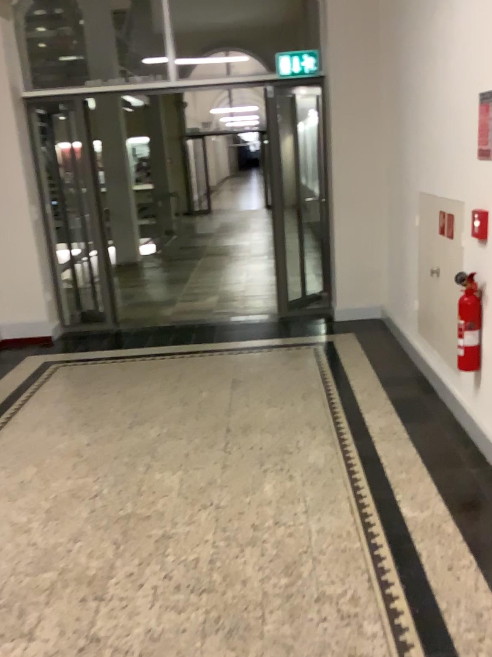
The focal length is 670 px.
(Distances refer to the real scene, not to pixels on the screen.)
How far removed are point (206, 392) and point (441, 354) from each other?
1596mm

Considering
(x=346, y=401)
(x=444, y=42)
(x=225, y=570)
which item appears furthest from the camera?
(x=346, y=401)

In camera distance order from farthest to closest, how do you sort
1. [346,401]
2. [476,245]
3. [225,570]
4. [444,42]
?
[346,401]
[444,42]
[476,245]
[225,570]

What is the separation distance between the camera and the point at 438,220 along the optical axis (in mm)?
3878

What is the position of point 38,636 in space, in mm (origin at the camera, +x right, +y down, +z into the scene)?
(-711, 1054, 2290)

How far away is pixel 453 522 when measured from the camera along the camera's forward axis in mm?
2774

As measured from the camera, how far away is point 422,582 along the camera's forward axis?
2.40 metres

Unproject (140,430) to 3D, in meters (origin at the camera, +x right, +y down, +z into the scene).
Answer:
(-0.63, 0.61, 4.01)

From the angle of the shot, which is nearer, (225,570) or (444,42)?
(225,570)

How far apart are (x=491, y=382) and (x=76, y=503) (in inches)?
80.0

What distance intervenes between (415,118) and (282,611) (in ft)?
10.5

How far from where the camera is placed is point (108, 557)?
272 centimetres

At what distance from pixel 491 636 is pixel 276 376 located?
2835mm

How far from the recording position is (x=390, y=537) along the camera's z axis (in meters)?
2.70

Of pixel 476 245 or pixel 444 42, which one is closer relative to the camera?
pixel 476 245

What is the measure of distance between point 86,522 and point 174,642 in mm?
951

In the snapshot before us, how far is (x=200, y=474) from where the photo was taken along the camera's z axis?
133 inches

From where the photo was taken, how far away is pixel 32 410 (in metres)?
4.44

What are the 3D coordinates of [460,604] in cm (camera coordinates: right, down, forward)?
(74, 95, 226)

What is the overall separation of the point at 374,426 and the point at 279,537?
1.24 meters

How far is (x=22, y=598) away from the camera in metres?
2.50

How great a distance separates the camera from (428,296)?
4281 mm
